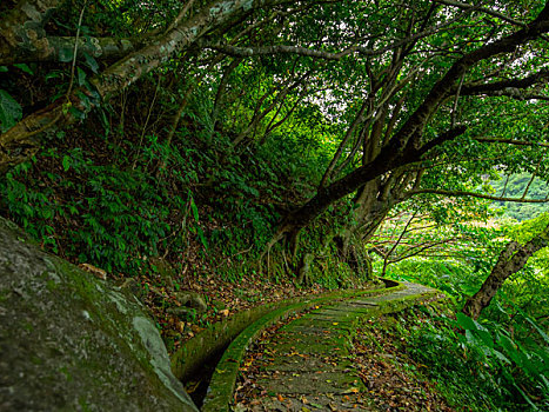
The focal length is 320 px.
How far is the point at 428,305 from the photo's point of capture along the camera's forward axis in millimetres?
8312

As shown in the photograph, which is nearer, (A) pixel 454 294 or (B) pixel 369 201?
(A) pixel 454 294

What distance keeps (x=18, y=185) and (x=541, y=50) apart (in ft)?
30.4

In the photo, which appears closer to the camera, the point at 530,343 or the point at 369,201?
the point at 530,343

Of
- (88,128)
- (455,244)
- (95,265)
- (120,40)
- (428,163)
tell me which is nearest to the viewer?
(120,40)

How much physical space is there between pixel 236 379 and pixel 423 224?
15.3 metres

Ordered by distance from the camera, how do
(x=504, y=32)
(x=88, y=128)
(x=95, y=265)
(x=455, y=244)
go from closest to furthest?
(x=95, y=265) < (x=88, y=128) < (x=504, y=32) < (x=455, y=244)

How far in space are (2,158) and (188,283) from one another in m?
3.15

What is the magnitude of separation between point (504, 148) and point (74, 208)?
374 inches

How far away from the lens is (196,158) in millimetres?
6836

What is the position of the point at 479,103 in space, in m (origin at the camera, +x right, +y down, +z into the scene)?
(5.49, -2.75, 8.27)

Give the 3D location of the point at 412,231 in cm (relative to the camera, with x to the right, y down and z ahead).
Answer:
(660, 121, 1493)

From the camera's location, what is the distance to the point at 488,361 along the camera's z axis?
17.3 feet

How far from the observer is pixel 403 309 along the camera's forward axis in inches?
293

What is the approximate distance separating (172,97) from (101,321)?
17.3 feet

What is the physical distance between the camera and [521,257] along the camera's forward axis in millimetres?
5644

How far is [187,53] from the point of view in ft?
16.0

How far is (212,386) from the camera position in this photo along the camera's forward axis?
284 cm

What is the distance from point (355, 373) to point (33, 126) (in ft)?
12.4

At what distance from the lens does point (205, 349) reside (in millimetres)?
3996

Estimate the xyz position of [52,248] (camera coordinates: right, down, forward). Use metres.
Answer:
(-2.35, 0.46, 3.50)

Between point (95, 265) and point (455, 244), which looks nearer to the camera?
point (95, 265)

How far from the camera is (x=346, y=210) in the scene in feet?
32.9
